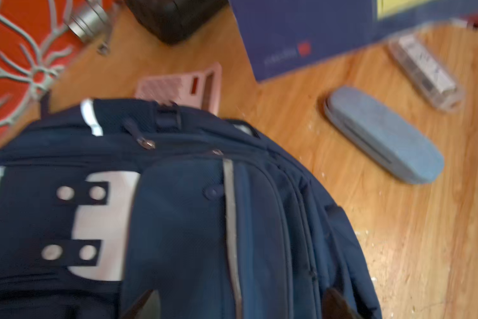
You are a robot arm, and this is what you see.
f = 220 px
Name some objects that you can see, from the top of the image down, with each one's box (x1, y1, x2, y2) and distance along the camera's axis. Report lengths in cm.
silver metal cylinder: [68, 1, 109, 43], 37.5 cm
clear plastic box: [388, 34, 465, 111], 31.6 cm

